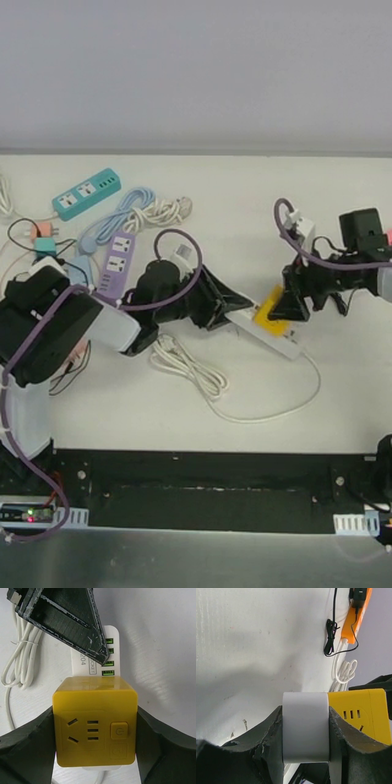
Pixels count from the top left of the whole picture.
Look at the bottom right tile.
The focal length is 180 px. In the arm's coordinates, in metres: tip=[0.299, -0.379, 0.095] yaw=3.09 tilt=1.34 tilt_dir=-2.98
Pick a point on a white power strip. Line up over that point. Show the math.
White power strip: at (305, 727)
Where the gripper would land: (257, 701)
Gap right in the picture ≈ -0.030 m (as if seen from straight overhead; perspective puts the point's pixel right of the landing spot)
Gap up in the picture ≈ 0.014 m (as if seen from straight overhead; perspective puts the point's pixel below the landing spot)
Picture right, in the arm's axes = (cos(yaw), sin(yaw)) = (cos(3.09), sin(3.09)) = (-0.999, 0.052)
Picture up, in the arm's axes = (-sin(yaw), cos(yaw)) = (-0.052, -0.999)
Move = gap right × picture right + gap up × picture up = -0.030 × (-0.999, 0.052) + 0.014 × (-0.052, -0.999) = (0.029, -0.016) m
New position = tip + move = (0.299, -0.379) + (0.029, -0.016) = (0.328, -0.395) m
Distance to move = √(0.029² + (-0.016)²) = 0.033 m
Lined up before moving (within 0.02 m)? 0.033 ≥ 0.02, so no
